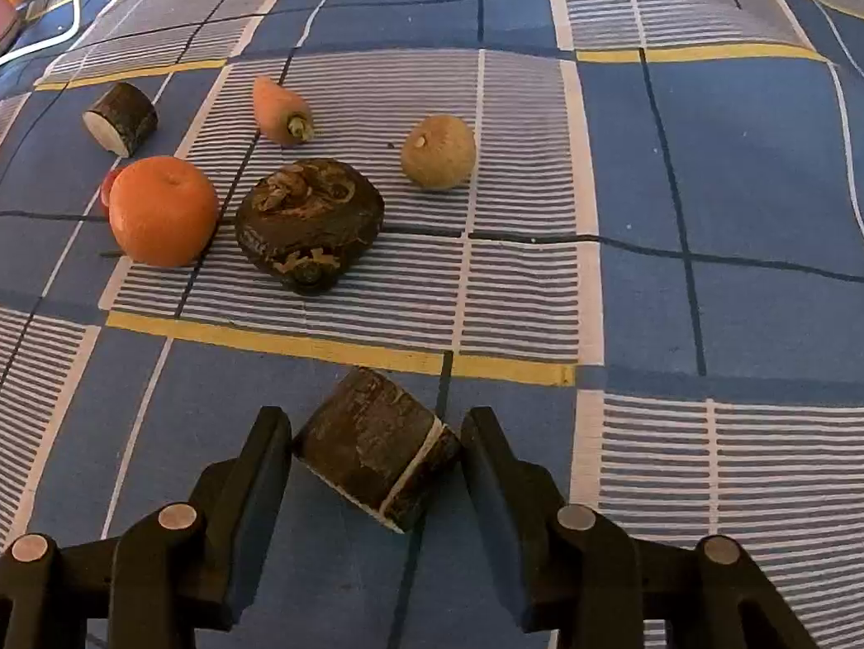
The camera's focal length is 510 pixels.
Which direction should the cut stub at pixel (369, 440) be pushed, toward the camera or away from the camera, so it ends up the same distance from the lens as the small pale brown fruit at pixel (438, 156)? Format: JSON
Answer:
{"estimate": "away from the camera"}
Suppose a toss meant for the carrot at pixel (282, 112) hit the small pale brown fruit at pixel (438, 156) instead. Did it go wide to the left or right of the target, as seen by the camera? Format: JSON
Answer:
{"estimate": "right"}
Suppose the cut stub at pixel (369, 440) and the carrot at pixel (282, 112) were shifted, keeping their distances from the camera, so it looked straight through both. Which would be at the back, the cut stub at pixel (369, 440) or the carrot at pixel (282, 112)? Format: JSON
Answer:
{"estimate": "the carrot"}
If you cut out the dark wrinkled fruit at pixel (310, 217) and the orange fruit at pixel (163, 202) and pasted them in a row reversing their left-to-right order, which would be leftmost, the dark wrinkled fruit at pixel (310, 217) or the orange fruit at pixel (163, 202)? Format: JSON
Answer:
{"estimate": "the dark wrinkled fruit"}
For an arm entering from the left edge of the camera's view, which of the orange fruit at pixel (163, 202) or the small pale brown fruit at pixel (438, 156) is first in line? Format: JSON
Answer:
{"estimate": "the orange fruit"}
